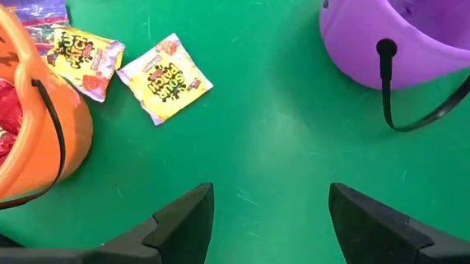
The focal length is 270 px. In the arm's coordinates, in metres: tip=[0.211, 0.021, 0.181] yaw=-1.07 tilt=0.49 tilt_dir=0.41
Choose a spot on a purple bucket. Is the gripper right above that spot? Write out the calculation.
Purple bucket: at (451, 34)
Where the gripper would land: (253, 190)
Offset right in the picture ~ 0.216 m
Offset up in the picture ~ 0.170 m
Picture right, in the arm's axes = (cos(yaw), sin(yaw)) = (cos(-1.07), sin(-1.07)) = (0.480, -0.877)
Picture up, in the arm's axes = (-sin(yaw), cos(yaw)) = (0.877, 0.480)
Move = offset right * picture right + offset up * picture up = 0.216 * (0.480, -0.877) + 0.170 * (0.877, 0.480) = (0.253, -0.108) m
Target = tip + move = (0.211, 0.021) + (0.253, -0.108) = (0.464, -0.087) m
Length of the move = sqrt(0.253**2 + (-0.108)**2) = 0.275 m
Lined up (within 0.02 m)? 0.275 >= 0.02, so no
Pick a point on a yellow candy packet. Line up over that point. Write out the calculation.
Yellow candy packet: at (162, 76)
Where the gripper would land: (253, 190)
Offset right in the picture ~ -0.102 m
Offset up in the picture ~ 0.126 m
Picture right, in the arm's axes = (cos(yaw), sin(yaw)) = (cos(-1.07), sin(-1.07)) = (0.480, -0.877)
Picture up, in the arm's axes = (-sin(yaw), cos(yaw)) = (0.877, 0.480)
Move = offset right * picture right + offset up * picture up = -0.102 * (0.480, -0.877) + 0.126 * (0.877, 0.480) = (0.062, 0.150) m
Target = tip + move = (0.211, 0.021) + (0.062, 0.150) = (0.273, 0.171) m
Length of the move = sqrt(0.062**2 + 0.150**2) = 0.162 m
Already lined up (within 0.02 m)? 0.162 >= 0.02, so no
